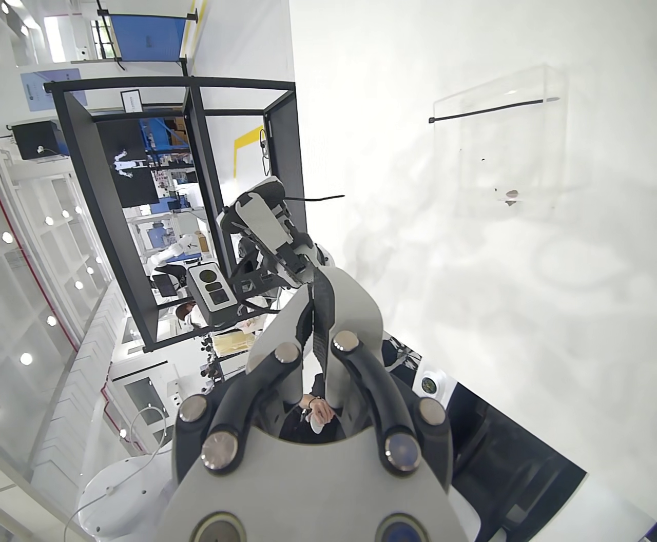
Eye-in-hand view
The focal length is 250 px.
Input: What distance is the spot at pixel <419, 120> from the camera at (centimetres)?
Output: 27.9 centimetres
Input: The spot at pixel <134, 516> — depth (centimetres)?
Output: 33.7 centimetres
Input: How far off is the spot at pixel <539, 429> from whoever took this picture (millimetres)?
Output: 247 millimetres
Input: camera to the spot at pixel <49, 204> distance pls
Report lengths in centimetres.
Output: 366.6 centimetres
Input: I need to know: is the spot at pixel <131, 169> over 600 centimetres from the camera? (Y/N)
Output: N
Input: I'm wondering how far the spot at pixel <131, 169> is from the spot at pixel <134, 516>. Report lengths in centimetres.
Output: 355.2 centimetres
